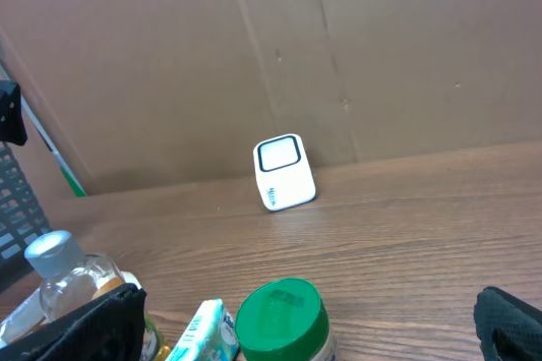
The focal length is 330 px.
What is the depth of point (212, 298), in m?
0.40
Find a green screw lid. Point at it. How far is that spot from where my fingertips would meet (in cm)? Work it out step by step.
Where the fingertips would meet: at (317, 302), depth ≈ 9.5 cm
Green screw lid: at (282, 318), depth ≈ 23.0 cm
Forward = object depth − fingertip depth = 23.0 − 9.5 = 13.5 cm
Right of the fingertips ≈ -2.5 cm
Down from the fingertips ≈ 6.1 cm
Straight-line distance = √(forward² + right² + down²) = √(13.5² + (-2.5)² + 6.1²) = 15.0 cm
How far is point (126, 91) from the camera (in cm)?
74.6
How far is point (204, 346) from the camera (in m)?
0.27
